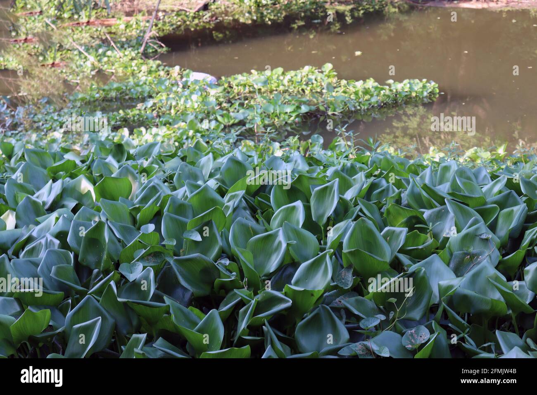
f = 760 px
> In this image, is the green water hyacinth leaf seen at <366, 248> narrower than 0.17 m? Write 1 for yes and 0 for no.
1
